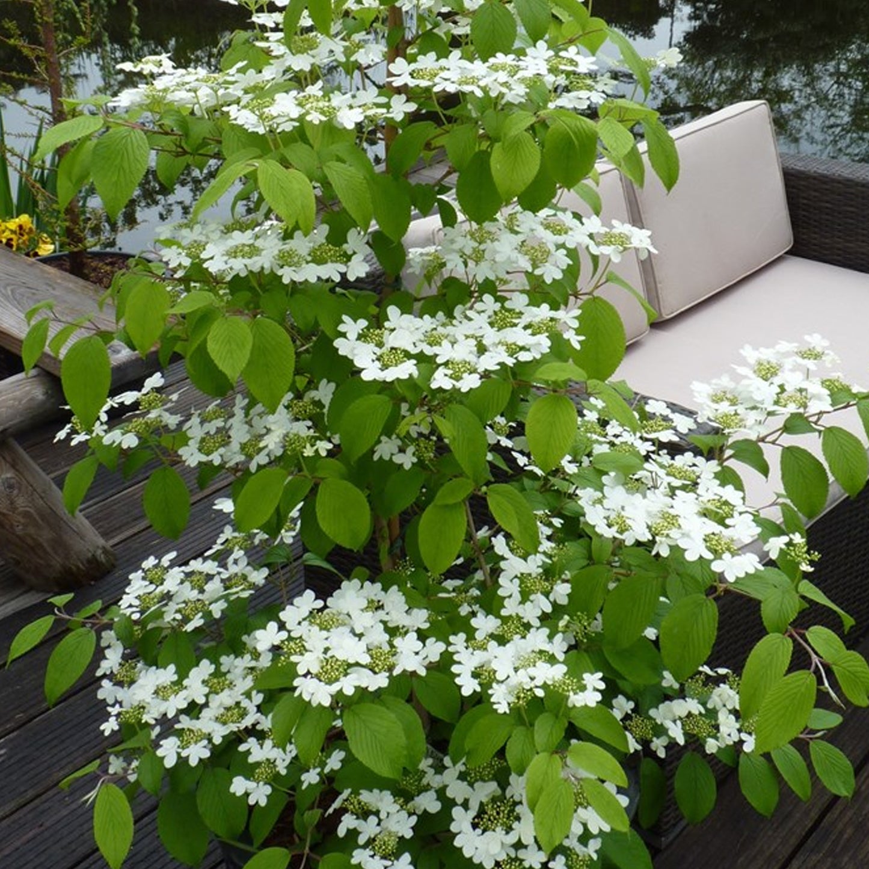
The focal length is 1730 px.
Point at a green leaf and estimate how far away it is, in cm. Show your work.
Position in the image: (86, 378)
Endpoints: (86, 429), (87, 337)
Apparent size = √((87 − 86)² + (429 − 337)²) = 92 px
True size ≈ 8.8 cm
Distance from the camera = focal length × true size ÷ apparent size = 1730 × 8.8 ÷ 92 = 165.5 cm
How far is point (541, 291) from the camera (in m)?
1.86
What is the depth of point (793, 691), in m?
1.57
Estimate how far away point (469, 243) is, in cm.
178.1
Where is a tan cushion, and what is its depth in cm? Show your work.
Position in the image: (714, 208)
Endpoints: (665, 318), (761, 101)
Apparent size = √((761 − 665)² + (318 − 101)²) = 237 px
True size ≈ 39.8 cm
Distance from the camera = focal length × true size ÷ apparent size = 1730 × 39.8 ÷ 237 = 290.5 cm
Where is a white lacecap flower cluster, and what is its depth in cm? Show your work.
Position in the image: (454, 340)
Endpoints: (341, 353), (576, 326)
Apparent size = √((576 − 341)² + (353 − 326)²) = 237 px
True size ≈ 23.1 cm
Distance from the camera = focal length × true size ÷ apparent size = 1730 × 23.1 ÷ 237 = 168.6 cm
